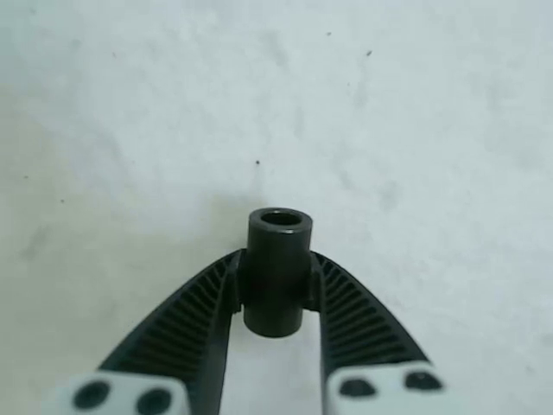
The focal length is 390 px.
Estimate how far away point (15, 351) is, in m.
0.138
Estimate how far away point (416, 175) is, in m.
0.134
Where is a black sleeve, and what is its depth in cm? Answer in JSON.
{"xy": [278, 234], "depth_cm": 10.9}
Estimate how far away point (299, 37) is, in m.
0.128
